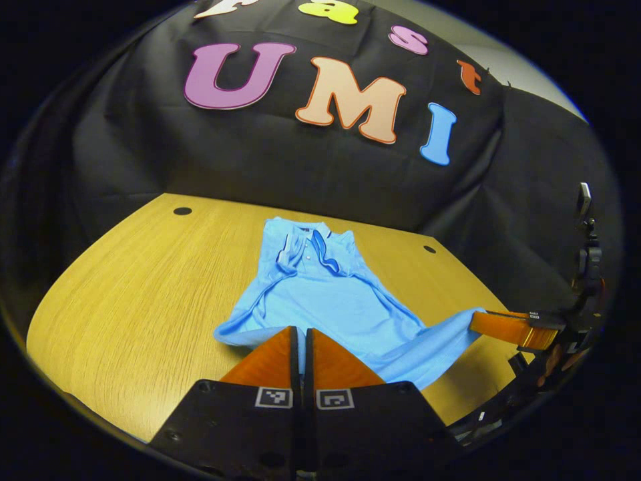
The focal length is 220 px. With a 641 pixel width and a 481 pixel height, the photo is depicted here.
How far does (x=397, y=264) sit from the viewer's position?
545 millimetres

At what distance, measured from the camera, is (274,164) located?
59.8 cm

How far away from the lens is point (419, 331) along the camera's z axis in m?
0.325

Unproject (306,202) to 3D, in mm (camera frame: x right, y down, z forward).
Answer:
(-47, -144, 694)

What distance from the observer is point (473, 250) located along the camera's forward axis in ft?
2.498

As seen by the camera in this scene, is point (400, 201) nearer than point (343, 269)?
No

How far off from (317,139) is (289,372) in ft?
2.101

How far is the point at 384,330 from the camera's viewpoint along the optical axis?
31.4 centimetres

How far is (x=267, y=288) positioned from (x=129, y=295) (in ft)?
0.777

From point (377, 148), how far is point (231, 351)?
2.276ft

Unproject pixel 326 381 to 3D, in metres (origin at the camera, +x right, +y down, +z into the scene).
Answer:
(0.004, 0.074, 0.078)

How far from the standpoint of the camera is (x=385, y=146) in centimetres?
60.9

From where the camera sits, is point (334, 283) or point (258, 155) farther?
point (258, 155)

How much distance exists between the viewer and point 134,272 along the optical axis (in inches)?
10.50

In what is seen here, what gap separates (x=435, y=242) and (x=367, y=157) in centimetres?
48.2

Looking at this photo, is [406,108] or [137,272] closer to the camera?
[137,272]

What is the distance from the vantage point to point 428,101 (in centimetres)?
52.6

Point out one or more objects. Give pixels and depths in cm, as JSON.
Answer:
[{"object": "black cloth wall", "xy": [306, 167], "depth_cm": 62.0}, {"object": "light blue polo shirt", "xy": [322, 301], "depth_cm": 35.1}, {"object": "wooden table", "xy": [145, 301], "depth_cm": 23.0}]
